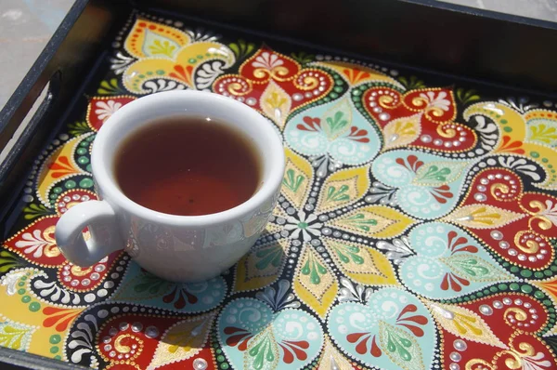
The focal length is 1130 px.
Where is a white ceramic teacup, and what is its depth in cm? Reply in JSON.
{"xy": [161, 229], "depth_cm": 51.4}
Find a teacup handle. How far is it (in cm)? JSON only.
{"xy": [97, 231], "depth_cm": 53.0}
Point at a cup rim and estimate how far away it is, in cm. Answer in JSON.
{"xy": [186, 220], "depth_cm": 51.1}
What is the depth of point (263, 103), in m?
0.656
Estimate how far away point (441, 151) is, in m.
0.638
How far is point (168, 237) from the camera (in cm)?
51.8
